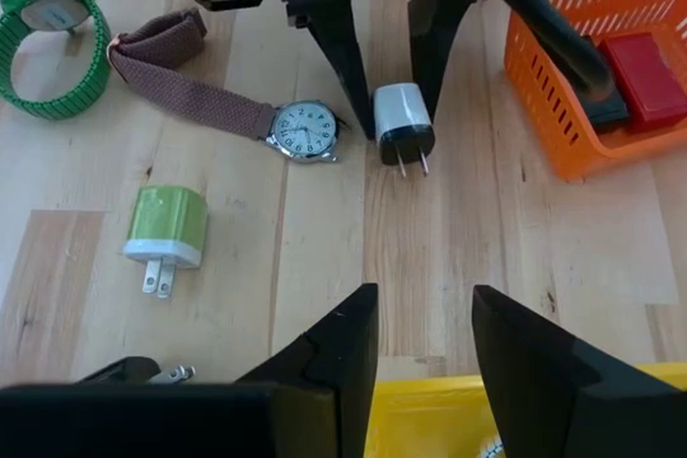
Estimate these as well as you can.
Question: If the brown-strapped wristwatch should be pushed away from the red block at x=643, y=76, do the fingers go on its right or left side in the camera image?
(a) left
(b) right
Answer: (b) right

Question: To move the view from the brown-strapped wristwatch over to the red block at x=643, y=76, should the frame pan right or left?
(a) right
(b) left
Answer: (a) right

